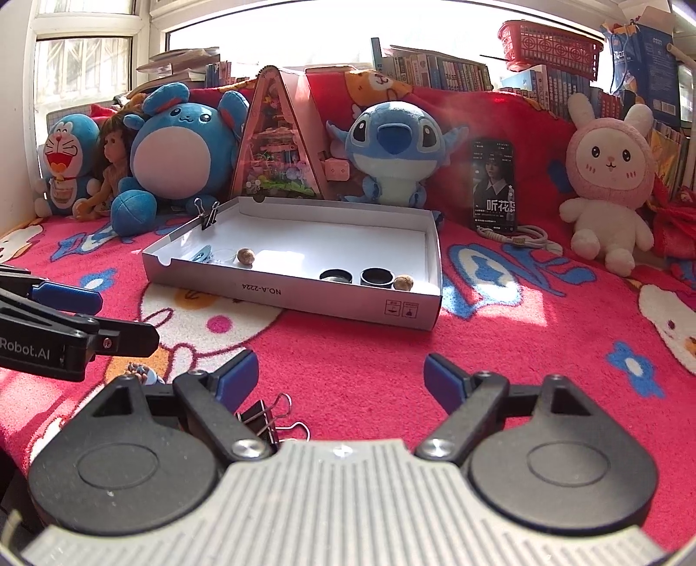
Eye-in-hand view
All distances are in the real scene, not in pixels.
**Question:** How far is the spot at pixel 360,163 to the spot at pixel 619,243?
**Answer:** 42.4 cm

**Question:** In three-dimensional space, how far apart are the spot at pixel 289,106 and the spot at pixel 407,318?
**Answer:** 35.4 cm

**Question:** Distance of the spot at pixel 289,106 from the lens?
**Answer:** 42.6 cm

